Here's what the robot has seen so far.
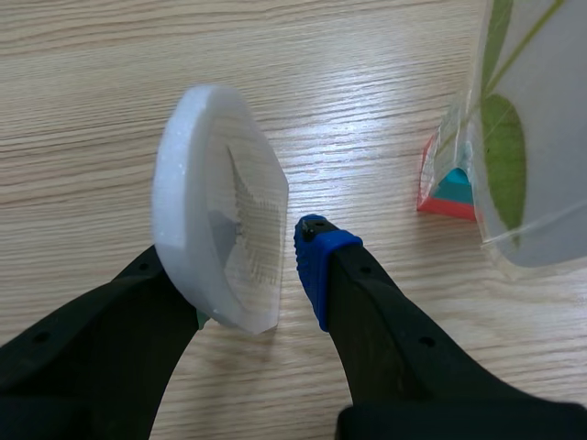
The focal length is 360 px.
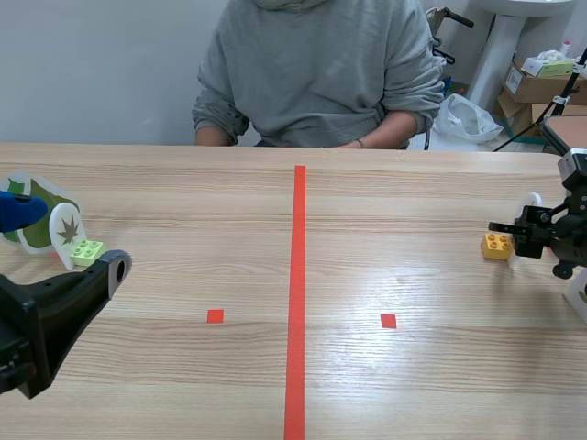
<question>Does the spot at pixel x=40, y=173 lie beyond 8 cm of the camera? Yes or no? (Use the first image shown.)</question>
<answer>yes</answer>
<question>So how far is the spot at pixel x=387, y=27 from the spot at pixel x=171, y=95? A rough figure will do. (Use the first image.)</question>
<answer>12 cm</answer>
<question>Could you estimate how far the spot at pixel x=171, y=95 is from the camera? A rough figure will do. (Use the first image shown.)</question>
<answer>19 cm</answer>
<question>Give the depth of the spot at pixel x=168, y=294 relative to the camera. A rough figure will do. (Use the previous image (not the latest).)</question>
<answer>9 cm</answer>
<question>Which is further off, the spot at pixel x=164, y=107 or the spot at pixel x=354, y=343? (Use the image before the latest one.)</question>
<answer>the spot at pixel x=164, y=107</answer>
